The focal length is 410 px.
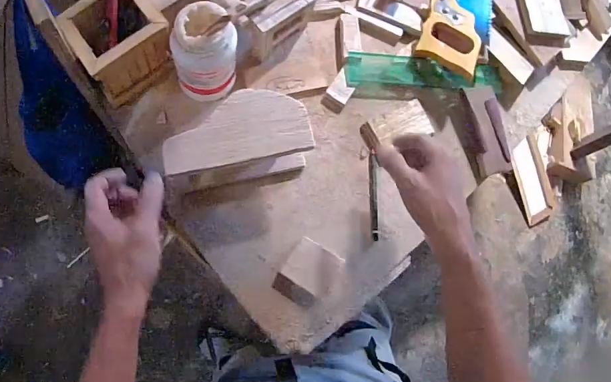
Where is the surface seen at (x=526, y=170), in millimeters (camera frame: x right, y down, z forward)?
(927, -73, 1543)

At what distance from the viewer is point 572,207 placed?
163.4cm

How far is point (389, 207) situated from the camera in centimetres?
53.8

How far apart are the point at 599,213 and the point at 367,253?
1805 millimetres

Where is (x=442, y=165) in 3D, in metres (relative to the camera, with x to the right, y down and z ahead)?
(0.138, -0.025, 0.398)

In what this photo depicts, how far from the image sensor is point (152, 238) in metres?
0.360

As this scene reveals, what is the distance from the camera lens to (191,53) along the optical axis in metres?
0.420

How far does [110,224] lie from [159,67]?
0.841ft

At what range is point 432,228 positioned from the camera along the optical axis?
0.382 metres

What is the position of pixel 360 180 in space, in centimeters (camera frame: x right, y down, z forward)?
(7.3, -1.4, 54.0)

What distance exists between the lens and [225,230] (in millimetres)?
502

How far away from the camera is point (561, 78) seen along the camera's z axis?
63.8 cm

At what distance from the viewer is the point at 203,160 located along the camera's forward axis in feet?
1.380

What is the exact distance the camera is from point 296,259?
1.612ft
